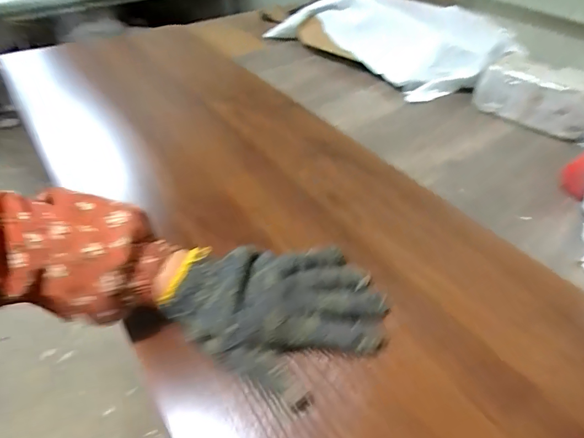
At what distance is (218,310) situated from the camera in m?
0.26

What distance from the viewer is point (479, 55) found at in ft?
2.71

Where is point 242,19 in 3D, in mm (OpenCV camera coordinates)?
(-152, -619, 1140)

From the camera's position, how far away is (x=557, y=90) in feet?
2.15

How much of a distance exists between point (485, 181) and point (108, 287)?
617 millimetres

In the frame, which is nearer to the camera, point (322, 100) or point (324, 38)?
point (322, 100)

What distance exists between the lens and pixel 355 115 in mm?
827

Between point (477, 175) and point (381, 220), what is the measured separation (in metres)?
0.36

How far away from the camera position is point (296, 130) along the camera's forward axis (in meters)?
0.50

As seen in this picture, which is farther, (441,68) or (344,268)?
(441,68)

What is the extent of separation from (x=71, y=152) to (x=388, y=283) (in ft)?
4.61

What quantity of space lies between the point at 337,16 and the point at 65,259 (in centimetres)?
94.6

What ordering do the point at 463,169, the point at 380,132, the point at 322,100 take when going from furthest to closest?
the point at 322,100 → the point at 380,132 → the point at 463,169

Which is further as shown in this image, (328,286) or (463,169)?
(463,169)

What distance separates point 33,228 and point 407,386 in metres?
0.30

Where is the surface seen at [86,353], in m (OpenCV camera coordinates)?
(-0.735, 0.483, 1.283)

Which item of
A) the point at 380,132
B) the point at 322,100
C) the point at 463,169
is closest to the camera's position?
the point at 463,169

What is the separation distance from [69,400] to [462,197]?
1.35 metres

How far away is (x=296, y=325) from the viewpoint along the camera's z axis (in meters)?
0.27

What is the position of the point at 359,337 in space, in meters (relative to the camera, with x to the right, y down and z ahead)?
(0.053, 0.093, 0.270)

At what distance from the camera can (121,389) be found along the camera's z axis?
1.21 metres

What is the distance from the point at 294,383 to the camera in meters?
0.24

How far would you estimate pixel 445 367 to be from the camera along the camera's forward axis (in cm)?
26.5
